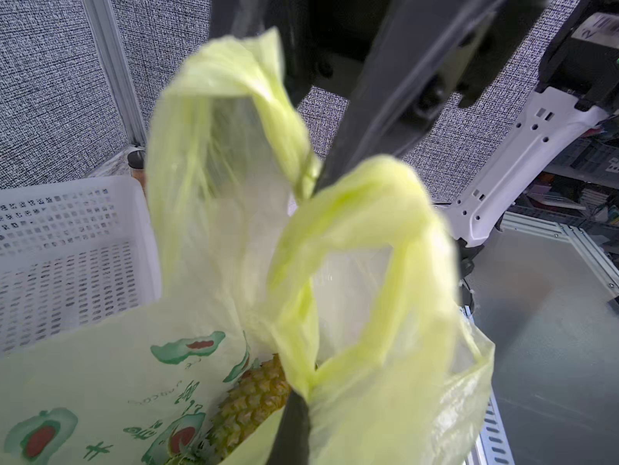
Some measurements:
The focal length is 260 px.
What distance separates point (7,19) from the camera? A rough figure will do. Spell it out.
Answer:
Forty centimetres
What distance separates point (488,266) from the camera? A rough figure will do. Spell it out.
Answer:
Sixty centimetres
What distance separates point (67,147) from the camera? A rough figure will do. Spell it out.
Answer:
Fifty-three centimetres
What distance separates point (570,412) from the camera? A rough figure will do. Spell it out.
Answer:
Forty-one centimetres
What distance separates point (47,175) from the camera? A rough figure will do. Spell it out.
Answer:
Fifty centimetres
